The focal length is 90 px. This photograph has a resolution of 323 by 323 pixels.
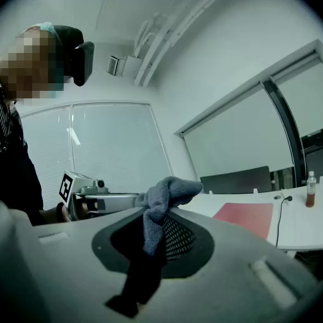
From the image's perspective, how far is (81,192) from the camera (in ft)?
0.49

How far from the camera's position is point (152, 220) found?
0.297 ft

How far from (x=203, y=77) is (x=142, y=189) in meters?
1.48

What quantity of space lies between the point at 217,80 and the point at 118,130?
1359 mm

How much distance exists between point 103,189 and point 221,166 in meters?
1.16

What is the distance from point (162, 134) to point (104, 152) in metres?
0.87

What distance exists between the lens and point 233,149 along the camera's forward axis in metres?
0.86

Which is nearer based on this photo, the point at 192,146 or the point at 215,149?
the point at 215,149

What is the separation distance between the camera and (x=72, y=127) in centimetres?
87.1

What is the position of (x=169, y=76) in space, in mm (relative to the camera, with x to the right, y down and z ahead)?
(120, -1187, 1066)

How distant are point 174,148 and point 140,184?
0.75 metres

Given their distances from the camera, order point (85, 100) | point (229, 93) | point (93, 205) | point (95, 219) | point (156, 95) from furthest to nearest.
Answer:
point (156, 95)
point (85, 100)
point (229, 93)
point (93, 205)
point (95, 219)

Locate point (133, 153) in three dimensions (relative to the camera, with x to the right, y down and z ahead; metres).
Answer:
(-0.378, -0.106, 1.245)

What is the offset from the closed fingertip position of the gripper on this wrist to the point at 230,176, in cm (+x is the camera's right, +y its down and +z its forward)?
(67.3, 9.8, 69.2)

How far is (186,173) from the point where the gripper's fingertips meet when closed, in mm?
1440

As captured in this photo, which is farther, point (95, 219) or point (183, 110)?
point (183, 110)

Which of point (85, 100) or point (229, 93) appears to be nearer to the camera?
point (229, 93)

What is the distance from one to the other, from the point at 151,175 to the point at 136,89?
1.59 meters

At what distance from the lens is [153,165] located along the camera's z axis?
1359mm

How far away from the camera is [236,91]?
667 millimetres

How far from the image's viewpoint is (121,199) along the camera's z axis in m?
0.14

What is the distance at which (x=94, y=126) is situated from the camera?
103.5 centimetres

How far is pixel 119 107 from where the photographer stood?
126.5 centimetres

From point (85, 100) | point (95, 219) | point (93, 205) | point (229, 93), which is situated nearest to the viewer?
point (95, 219)

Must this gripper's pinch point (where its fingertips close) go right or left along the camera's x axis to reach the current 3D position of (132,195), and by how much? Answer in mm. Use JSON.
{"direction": "left", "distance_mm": 37}

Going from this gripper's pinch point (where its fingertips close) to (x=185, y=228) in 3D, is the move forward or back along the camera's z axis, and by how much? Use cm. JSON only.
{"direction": "back", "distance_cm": 4.0}

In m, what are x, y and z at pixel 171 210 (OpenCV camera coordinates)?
(0.011, 0.052, 0.096)
